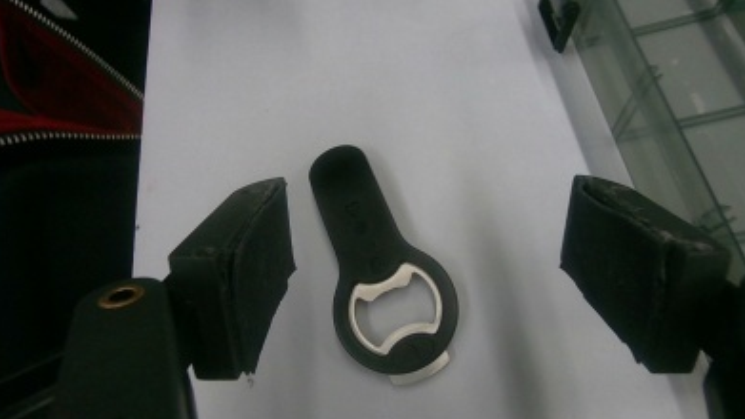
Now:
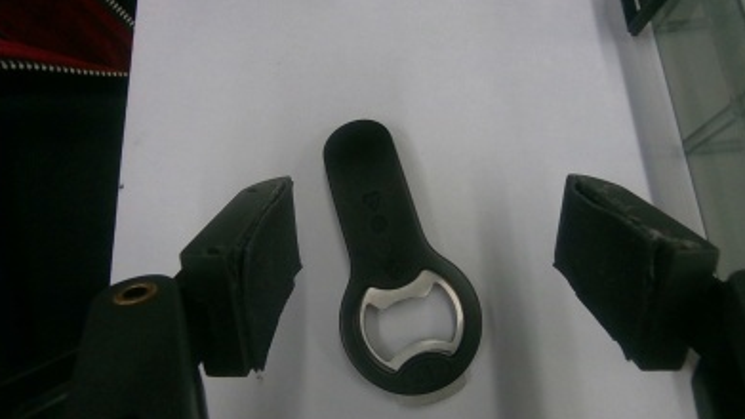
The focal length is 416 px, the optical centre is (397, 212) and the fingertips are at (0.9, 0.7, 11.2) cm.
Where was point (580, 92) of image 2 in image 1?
[522, 103]
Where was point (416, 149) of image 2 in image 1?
[388, 165]
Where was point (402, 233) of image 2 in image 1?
[381, 234]
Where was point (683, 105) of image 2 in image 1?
[606, 103]
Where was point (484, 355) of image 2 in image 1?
[469, 335]
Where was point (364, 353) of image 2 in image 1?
[357, 342]
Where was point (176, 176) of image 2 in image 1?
[185, 212]
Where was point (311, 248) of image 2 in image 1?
[304, 258]
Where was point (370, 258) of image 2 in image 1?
[355, 257]
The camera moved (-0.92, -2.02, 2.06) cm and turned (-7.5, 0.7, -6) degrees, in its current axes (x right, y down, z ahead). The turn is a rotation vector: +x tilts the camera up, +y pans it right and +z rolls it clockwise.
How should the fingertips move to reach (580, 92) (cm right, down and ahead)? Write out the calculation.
Same point in image 1: (522, 103)
Lens distortion: small
Without the rotation = (522, 103) rotated by (7.5, -0.7, 6) degrees = (536, 57)
Parallax in x = 536 - 580 = -44 px
Pixels from centre = 536 - 397 = 139 px
Depth = (focal length * move right - pixels from centre * move ahead) / parallax = (416 * (-0.92) - 139 * 2.06) / (-44) = (-382.72 - 286.34) / (-44) = -669.06 / (-44) = 15.2 cm
Right of the camera = (x - centre x) * depth / focal length = (580 - 397) * 15.2 / 416 = 6.7 cm
Down from the camera = (y - centre y) * depth / focal length = (92 - 212) * 15.2 / 416 = -4.4 cm
Offset = (right, down, depth) - fingertips = (6.7, -4.4, 15.2) - (0.9, 0.7, 11.2) = (5.8, -5.1, 4.0) cm
Is that point where the fingertips would close? no
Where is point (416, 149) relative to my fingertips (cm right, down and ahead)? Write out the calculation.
Same point in image 1: (388, 165)
Lens distortion: small
Without the rotation = (388, 165) rotated by (7.5, -0.7, 6) degrees = (391, 108)
Parallax in y = 108 - 149 = -41 px
Pixels from centre = 108 - 212 = -104 px
Depth = (focal length * move down - pixels from centre * move ahead) / parallax = (416 * (-2.02) - (-104) * 2.06) / (-41) = (-840.32 - (-214.24)) / (-41) = -626.08 / (-41) = 15.3 cm
Right of the camera = (x - centre x) * depth / focal length = (416 - 397) * 15.3 / 416 = 0.7 cm
Down from the camera = (y - centre y) * depth / focal length = (149 - 212) * 15.3 / 416 = -2.3 cm
Offset = (right, down, depth) - fingertips = (0.7, -2.3, 15.3) - (0.9, 0.7, 11.2) = (-0.2, -3.0, 4.1) cm
Is that point where the fingertips would close? no
